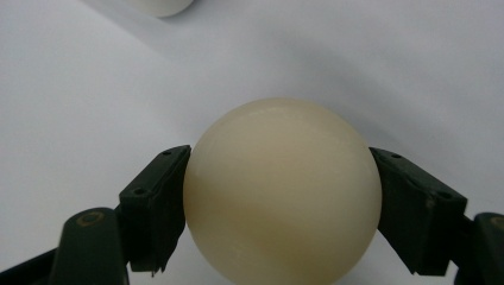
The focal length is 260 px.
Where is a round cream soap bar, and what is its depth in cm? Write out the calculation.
Position in the image: (282, 188)
Opposite edges: (184, 191), (380, 191)
Apparent size = 380 - 184 = 196 px
True size ≈ 6.3 cm
Distance from the camera = focal length · true size / apparent size = 260 · 6.3 / 196 = 8.4 cm
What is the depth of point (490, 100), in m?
0.133
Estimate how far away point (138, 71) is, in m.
0.146
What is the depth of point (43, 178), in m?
0.148
